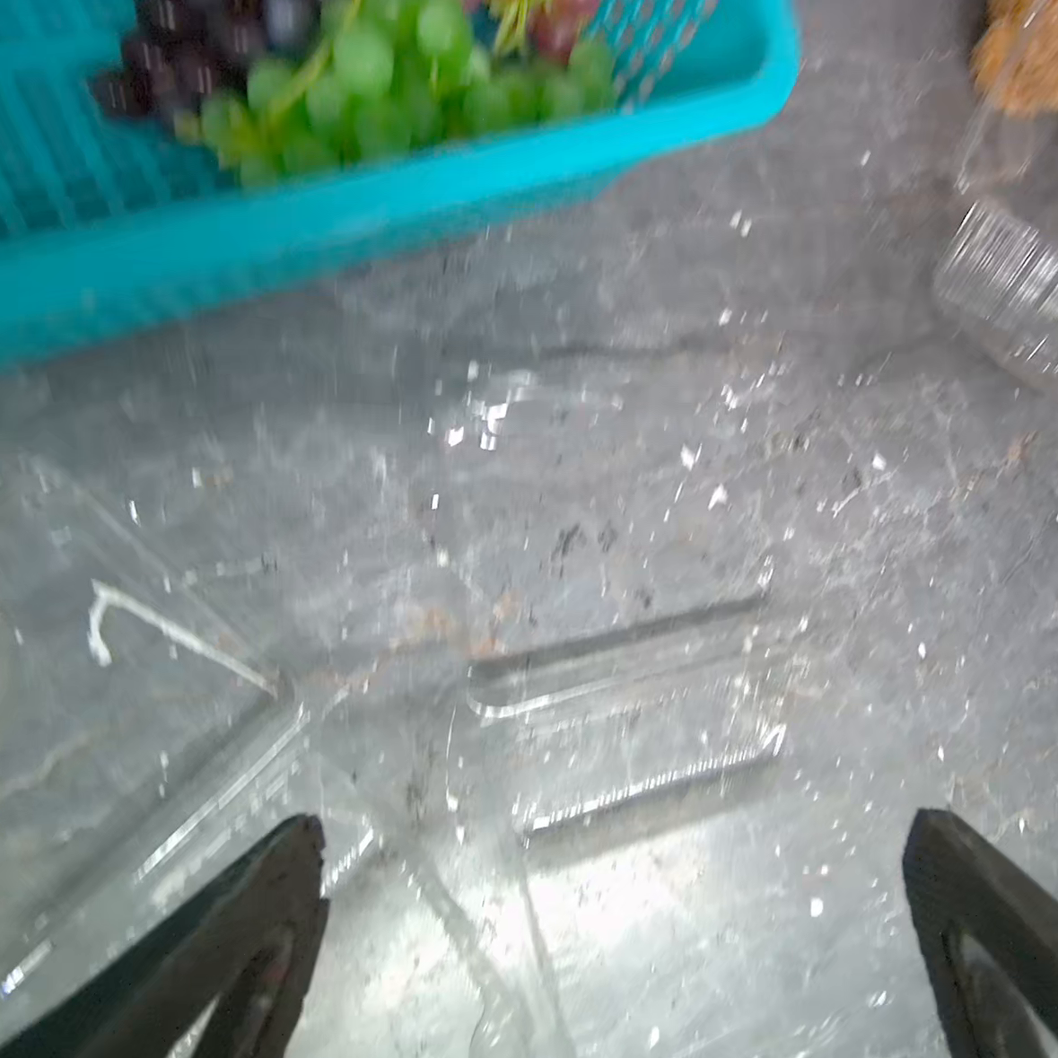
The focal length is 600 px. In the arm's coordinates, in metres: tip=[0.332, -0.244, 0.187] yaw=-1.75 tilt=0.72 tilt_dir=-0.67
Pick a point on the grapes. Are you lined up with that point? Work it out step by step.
Grapes: at (364, 83)
Spot straight below the gripper: (463, 706)
Gap right in the image: about -0.049 m
Gap up in the image: about 0.203 m
Image right, in the arm's axes = (cos(yaw), sin(yaw)) = (cos(-1.75), sin(-1.75)) = (-0.178, -0.984)
Image up, in the arm's axes = (-sin(yaw), cos(yaw)) = (0.984, -0.178)
Move = gap right * image right + gap up * image up = -0.049 * (-0.178, -0.984) + 0.203 * (0.984, -0.178) = (0.208, 0.012) m
Target = tip + move = (0.332, -0.244) + (0.208, 0.012) = (0.540, -0.232) m
Length of the move = sqrt(0.208^2 + 0.012^2) = 0.208 m
Lined up (within 0.02 m)? 0.208 >= 0.02, so no
